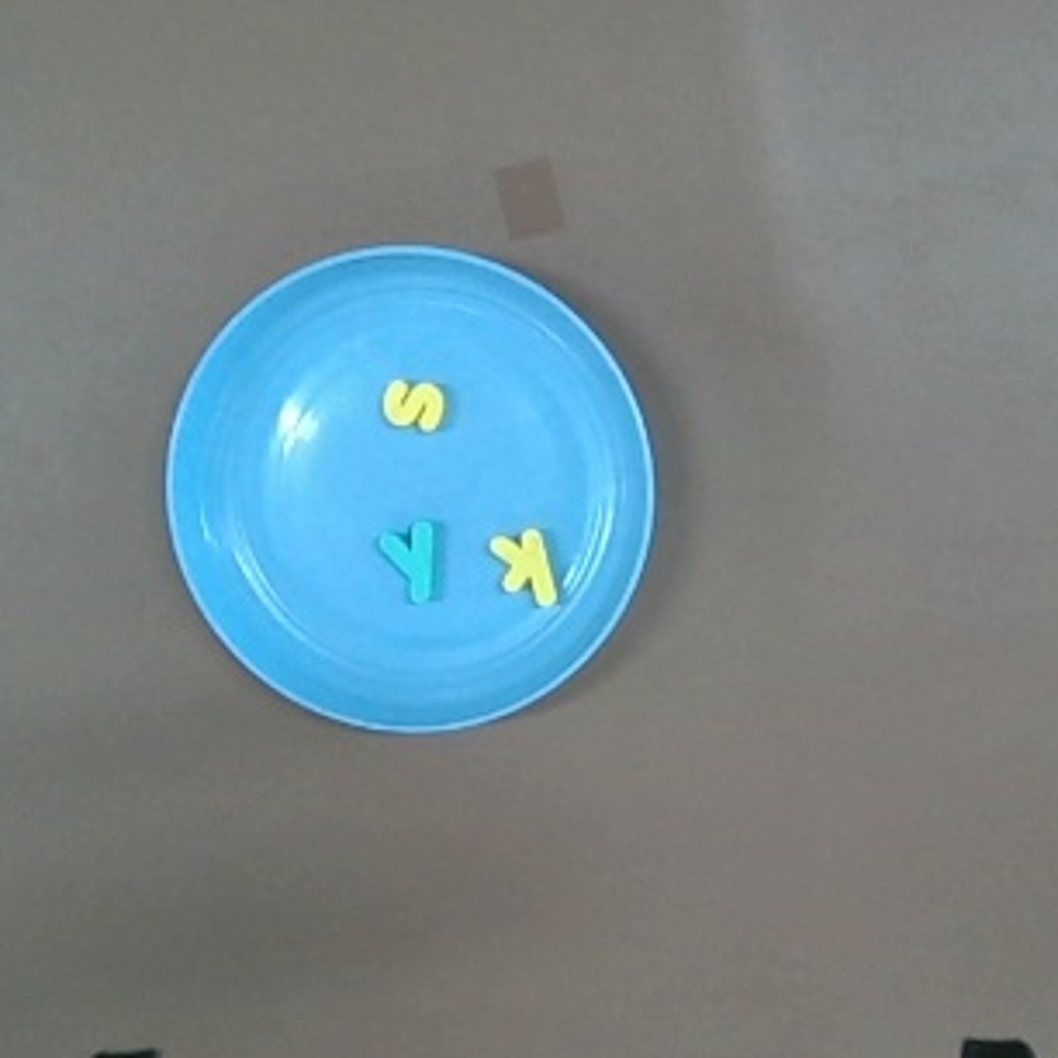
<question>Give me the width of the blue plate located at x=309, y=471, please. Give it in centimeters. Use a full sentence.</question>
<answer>The true width of the blue plate located at x=309, y=471 is 19.7cm.</answer>
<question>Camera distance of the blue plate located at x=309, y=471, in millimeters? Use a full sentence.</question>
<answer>Looking through the camera, the blue plate located at x=309, y=471 is about 562mm away.</answer>
